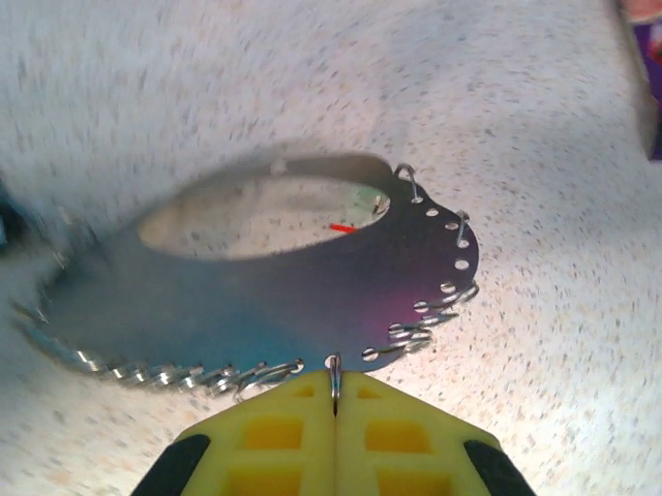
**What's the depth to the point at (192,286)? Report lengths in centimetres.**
About 19.3 centimetres.

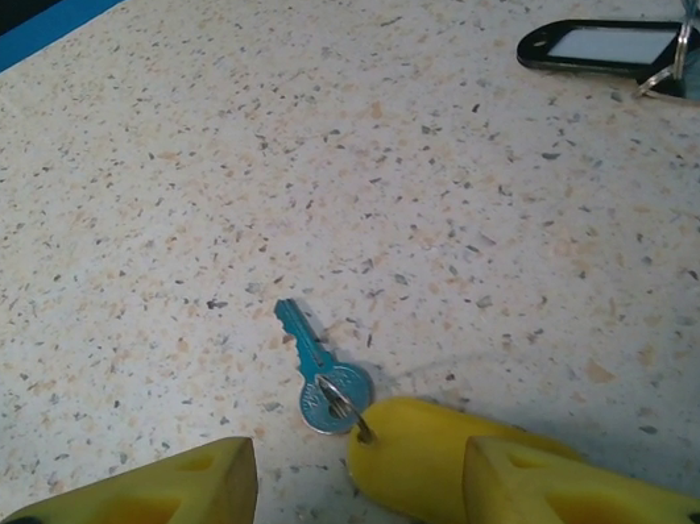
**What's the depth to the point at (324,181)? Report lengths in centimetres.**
About 15.4 centimetres.

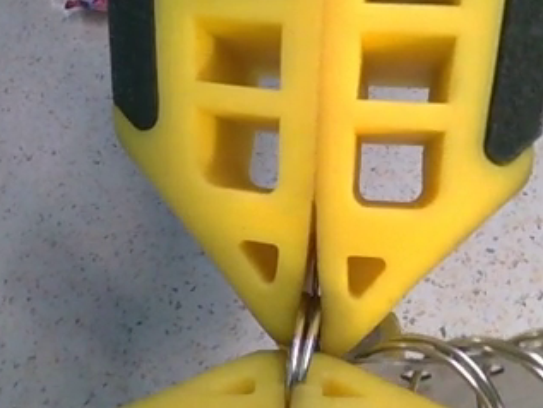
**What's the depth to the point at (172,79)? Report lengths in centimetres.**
About 7.8 centimetres.

